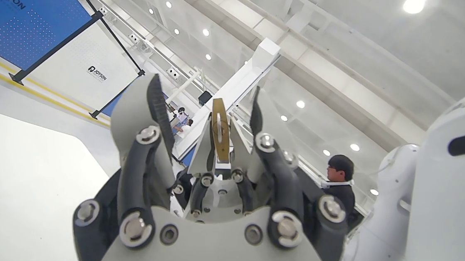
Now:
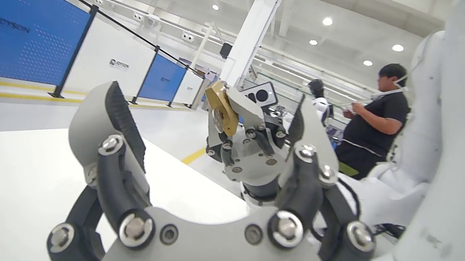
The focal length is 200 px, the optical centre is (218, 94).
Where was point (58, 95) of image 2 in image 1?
[19, 80]
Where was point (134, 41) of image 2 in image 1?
[121, 58]
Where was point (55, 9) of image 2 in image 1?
out of view
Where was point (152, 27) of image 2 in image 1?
[143, 52]
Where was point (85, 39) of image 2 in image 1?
[75, 37]
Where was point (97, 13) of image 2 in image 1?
[99, 19]
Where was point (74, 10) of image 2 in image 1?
[78, 8]
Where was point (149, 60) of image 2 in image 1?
[128, 80]
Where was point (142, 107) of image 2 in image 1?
[100, 124]
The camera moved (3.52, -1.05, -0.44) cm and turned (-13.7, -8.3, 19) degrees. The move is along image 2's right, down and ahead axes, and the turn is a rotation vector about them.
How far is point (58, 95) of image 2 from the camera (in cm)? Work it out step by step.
In image 1: (19, 80)
Lens distortion: too large to triangulate
Depth by eye ≈ 224.5 cm
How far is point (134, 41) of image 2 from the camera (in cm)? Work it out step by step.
In image 1: (121, 58)
Lens distortion: small
With the camera's turn undone = (121, 58) rotated by (13.7, 8.3, -19) degrees = (136, 40)
Disparity in x = 136 − 134 = 2 px, too small to triangulate
Depth by eye ≈ 298.9 cm
